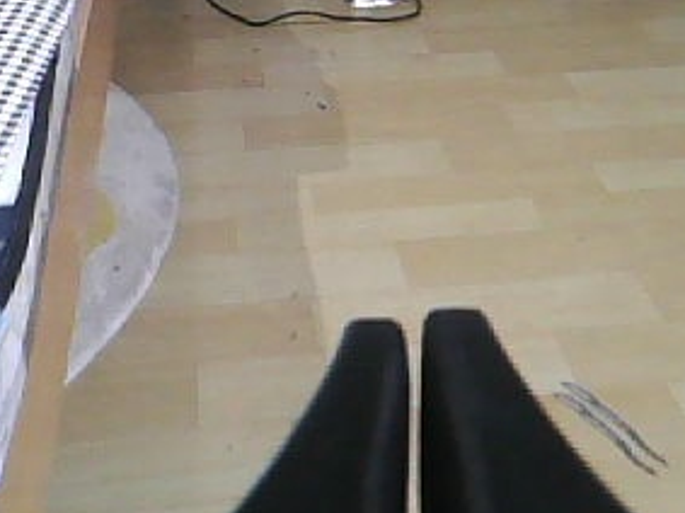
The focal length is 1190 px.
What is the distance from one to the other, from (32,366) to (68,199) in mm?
336

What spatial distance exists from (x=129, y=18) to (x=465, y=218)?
41.69 inches

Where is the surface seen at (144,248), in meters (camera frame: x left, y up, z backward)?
(0.297, 0.014, -1.837)

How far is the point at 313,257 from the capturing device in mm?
1836

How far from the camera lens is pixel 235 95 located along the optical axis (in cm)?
229.7

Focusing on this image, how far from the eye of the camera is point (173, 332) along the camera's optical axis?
1.68 meters

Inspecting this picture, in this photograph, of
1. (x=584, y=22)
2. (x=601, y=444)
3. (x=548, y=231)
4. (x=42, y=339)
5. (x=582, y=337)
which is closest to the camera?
(x=42, y=339)

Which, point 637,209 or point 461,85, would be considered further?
point 461,85

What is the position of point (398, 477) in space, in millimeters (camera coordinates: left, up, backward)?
(-4, -16, -91)

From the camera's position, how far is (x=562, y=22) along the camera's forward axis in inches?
102.97

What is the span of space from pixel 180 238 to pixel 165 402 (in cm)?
37.8

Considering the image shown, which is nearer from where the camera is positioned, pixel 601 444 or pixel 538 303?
pixel 601 444

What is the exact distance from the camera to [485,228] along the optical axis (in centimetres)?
191.3

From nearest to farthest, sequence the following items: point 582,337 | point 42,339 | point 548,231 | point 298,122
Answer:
1. point 42,339
2. point 582,337
3. point 548,231
4. point 298,122

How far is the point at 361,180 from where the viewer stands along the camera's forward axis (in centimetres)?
203.9

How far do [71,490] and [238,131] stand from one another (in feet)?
2.93

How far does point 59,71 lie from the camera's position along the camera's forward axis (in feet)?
4.37

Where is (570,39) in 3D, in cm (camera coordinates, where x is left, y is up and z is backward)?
(-49.2, 46.5, -253.7)

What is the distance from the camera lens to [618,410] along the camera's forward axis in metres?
1.45

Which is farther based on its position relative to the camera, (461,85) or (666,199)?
(461,85)

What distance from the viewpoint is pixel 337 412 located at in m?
0.10

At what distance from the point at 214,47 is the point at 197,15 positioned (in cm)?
17.6

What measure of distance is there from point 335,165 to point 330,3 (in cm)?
75.4
